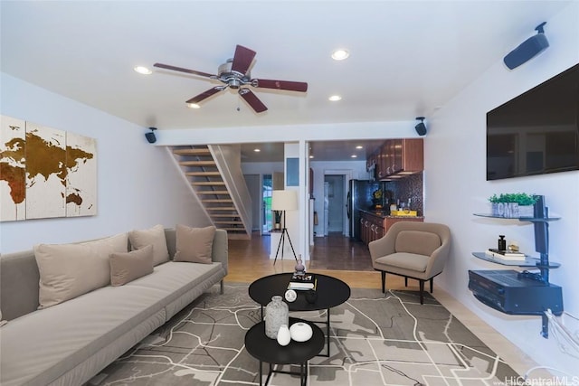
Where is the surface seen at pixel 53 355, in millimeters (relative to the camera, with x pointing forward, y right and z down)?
(1391, -1269, 877)

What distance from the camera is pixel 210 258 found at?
3170 mm

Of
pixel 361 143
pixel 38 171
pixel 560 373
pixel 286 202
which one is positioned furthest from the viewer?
pixel 361 143

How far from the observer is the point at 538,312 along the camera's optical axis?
1750 millimetres

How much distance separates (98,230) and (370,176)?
677 cm

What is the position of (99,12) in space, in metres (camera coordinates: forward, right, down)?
(1.76, -1.29, -1.23)

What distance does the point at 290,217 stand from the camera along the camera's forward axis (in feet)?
17.4

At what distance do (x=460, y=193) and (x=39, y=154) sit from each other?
4.84m

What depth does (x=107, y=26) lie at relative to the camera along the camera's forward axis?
1.91 meters

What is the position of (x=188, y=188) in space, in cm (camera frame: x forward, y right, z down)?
(593, -232, -10)

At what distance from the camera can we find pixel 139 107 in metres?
3.61

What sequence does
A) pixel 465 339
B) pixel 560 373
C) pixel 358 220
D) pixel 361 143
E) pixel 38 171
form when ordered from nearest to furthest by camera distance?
pixel 560 373
pixel 465 339
pixel 38 171
pixel 361 143
pixel 358 220

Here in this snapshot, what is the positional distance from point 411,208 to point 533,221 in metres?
3.24

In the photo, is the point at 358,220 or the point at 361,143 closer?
the point at 361,143

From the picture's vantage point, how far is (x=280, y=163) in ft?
28.7

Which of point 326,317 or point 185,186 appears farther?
point 185,186

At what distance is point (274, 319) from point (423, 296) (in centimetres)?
242

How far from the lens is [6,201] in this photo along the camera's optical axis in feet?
8.41

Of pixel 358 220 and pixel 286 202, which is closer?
pixel 286 202

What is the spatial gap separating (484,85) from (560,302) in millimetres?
2007

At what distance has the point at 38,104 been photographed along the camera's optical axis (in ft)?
9.59

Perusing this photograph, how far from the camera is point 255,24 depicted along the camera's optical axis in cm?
188

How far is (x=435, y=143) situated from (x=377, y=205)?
120 inches
